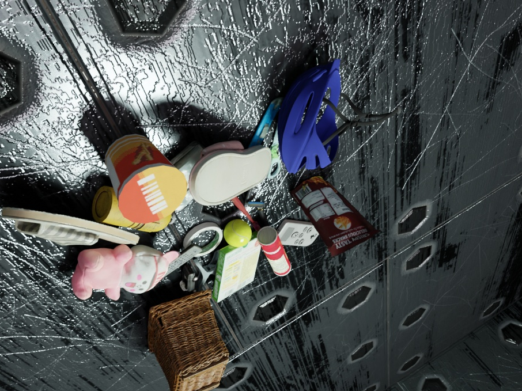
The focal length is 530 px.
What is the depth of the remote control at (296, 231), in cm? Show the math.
Edge pixels: (278, 232), (318, 234)
Physical size parallel to the image plane ≈ 10.8 cm
Apparent size = √((318 - 278)² + (234 - 232)²) = 40 px
Depth = focal length · physical size / apparent size = 530 · 10.8 / 40 = 143.1 cm
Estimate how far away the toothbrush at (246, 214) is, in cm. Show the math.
Edge pixels: (233, 197), (258, 230)
Physical size parallel to the image plane ≈ 9.6 cm
Apparent size = √((258 - 233)² + (230 - 197)²) = 41 px
Depth = focal length · physical size / apparent size = 530 · 9.6 / 41 = 124.1 cm
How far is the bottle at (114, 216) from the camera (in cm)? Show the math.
Edge pixels: (94, 194), (165, 227)
Physical size parallel to the image plane ≈ 15.2 cm
Apparent size = √((165 - 94)² + (227 - 194)²) = 78 px
Depth = focal length · physical size / apparent size = 530 · 15.2 / 78 = 103.3 cm
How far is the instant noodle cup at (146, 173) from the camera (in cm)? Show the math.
Edge pixels: (142, 135), (142, 223)
Physical size parallel to the image plane ≈ 15.6 cm
Apparent size = 223 - 135 = 88 px
Depth = focal length · physical size / apparent size = 530 · 15.6 / 88 = 94.0 cm
